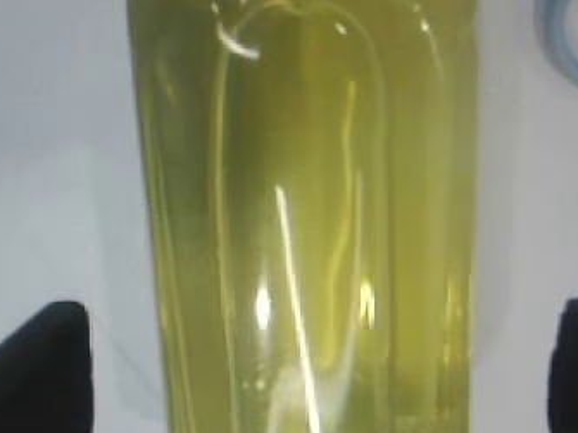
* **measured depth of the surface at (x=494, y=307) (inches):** 8.5
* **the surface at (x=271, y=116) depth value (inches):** 5.4
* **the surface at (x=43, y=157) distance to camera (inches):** 7.9
